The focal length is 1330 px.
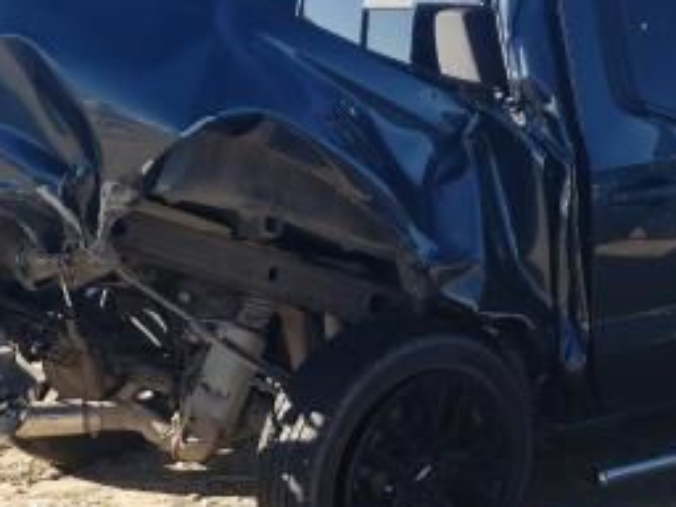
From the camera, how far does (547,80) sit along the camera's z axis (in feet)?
13.2

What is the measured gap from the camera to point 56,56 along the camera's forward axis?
11.2 ft

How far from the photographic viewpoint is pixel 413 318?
406 cm

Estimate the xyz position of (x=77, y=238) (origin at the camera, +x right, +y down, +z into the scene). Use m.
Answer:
(-0.68, -0.04, 3.58)

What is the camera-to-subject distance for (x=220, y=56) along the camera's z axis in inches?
139

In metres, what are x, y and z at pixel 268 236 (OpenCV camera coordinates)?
(-0.20, -0.05, 3.88)

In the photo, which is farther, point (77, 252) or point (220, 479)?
point (220, 479)

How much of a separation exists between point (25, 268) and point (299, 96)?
0.93 m

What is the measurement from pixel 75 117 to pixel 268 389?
1148 millimetres

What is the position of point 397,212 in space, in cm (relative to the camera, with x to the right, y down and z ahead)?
(17, -12, 384)

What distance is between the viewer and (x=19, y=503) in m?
5.03

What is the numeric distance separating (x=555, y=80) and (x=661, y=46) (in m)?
0.43

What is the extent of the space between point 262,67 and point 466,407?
1252 millimetres

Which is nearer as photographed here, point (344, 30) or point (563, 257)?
point (563, 257)

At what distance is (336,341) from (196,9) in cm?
107

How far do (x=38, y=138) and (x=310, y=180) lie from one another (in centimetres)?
75

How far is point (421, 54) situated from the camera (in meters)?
4.42

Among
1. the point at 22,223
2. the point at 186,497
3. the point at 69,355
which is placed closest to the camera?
the point at 22,223

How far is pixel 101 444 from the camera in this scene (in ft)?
17.4

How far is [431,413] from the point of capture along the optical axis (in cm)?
405

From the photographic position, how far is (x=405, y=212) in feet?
12.7

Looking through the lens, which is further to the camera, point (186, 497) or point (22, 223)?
point (186, 497)

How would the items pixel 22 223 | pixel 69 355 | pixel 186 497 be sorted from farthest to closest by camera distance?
1. pixel 186 497
2. pixel 69 355
3. pixel 22 223
